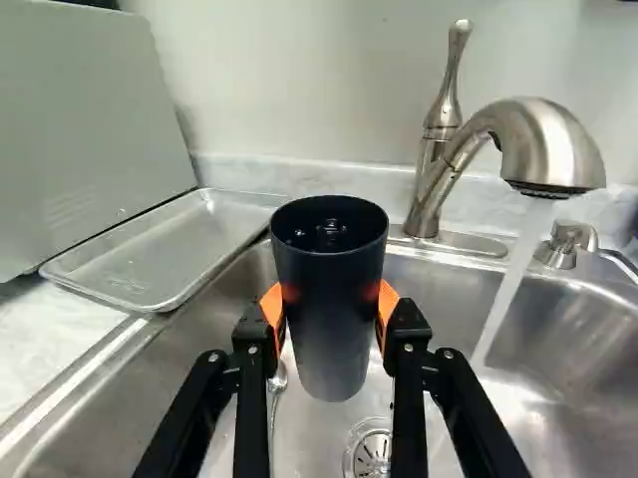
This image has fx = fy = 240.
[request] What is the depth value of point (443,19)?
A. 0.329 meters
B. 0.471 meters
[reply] A
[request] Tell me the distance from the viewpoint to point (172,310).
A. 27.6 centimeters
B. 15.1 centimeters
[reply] A
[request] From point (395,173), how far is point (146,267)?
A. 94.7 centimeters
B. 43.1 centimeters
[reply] B
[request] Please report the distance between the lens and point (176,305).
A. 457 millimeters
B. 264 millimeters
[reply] B
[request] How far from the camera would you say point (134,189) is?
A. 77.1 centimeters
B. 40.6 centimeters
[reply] B
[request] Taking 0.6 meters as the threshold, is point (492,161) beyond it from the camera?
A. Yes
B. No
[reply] B
